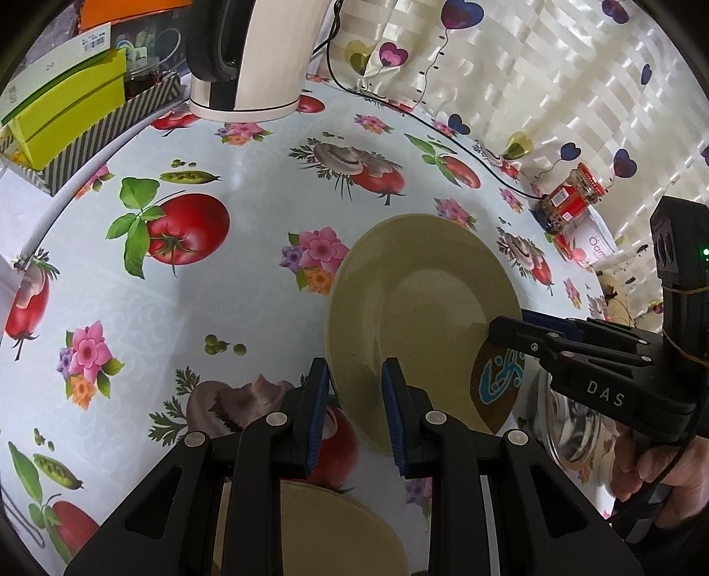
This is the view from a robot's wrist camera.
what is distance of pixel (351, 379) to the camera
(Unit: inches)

Its depth is about 4.6 in.

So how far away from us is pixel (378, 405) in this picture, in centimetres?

Estimated at 11.9 cm.

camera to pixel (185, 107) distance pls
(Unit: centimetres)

I'd say 22.5 cm.

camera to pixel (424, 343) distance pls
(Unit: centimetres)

15.4 cm.

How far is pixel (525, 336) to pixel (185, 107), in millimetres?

roughly 409 mm

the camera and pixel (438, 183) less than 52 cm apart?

yes

